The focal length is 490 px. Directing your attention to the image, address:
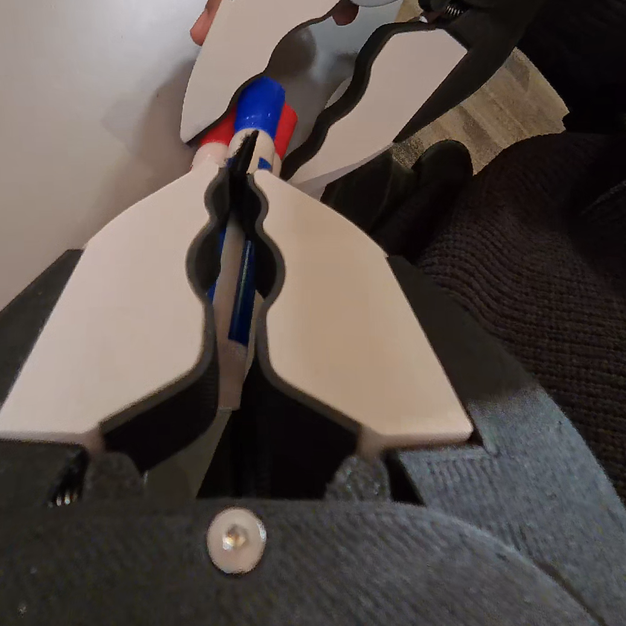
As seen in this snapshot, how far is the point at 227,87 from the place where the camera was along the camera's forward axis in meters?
0.156

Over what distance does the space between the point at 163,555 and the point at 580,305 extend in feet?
0.784

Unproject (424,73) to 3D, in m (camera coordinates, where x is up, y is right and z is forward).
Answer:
(0.086, 0.039, 0.166)

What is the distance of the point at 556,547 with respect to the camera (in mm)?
64

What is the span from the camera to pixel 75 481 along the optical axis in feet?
0.207

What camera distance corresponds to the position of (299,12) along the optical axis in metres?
0.145

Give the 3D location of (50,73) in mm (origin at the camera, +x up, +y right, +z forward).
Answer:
(85, -94, 149)

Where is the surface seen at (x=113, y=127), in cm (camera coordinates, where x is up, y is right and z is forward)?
(6.9, -7.4, 16.2)

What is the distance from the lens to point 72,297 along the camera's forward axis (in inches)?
3.20

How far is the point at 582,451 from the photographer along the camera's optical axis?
0.073 m

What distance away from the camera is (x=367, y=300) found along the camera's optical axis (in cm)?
8.9

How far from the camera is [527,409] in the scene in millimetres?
77

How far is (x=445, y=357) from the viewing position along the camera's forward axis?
81 mm
